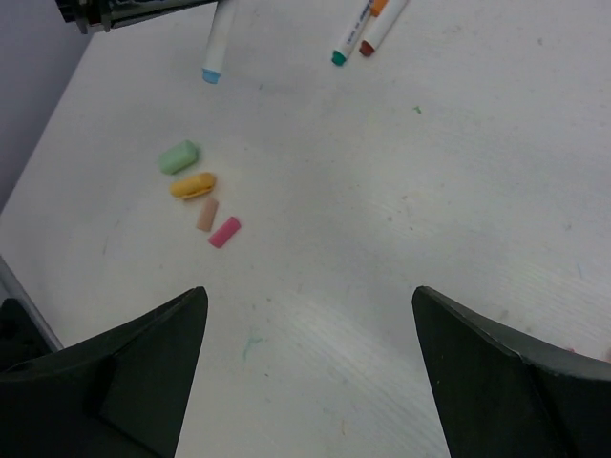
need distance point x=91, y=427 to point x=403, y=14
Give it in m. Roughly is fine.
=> 0.34 m
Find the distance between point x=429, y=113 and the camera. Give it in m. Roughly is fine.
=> 0.28 m
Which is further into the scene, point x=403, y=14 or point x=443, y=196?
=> point x=403, y=14
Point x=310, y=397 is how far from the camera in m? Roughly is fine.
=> 0.27 m
